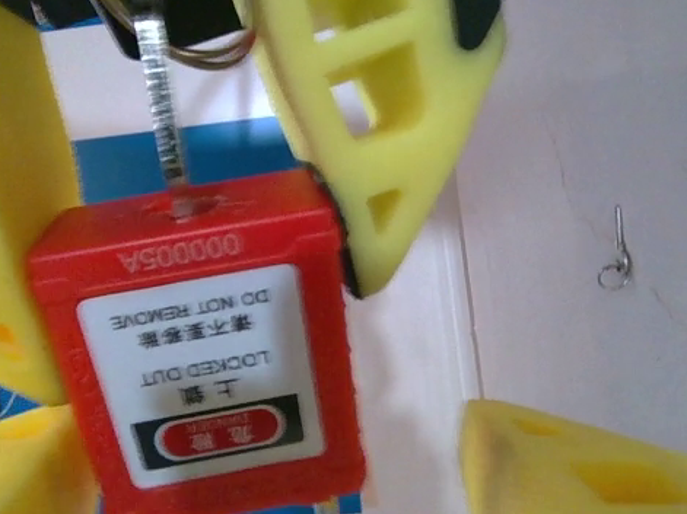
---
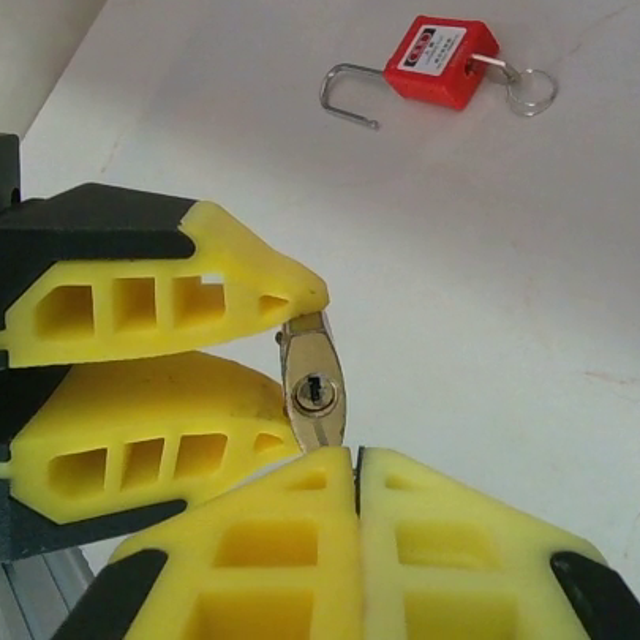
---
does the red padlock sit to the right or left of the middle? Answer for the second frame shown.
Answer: Right.
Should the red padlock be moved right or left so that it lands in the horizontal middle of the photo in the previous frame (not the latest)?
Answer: Right.
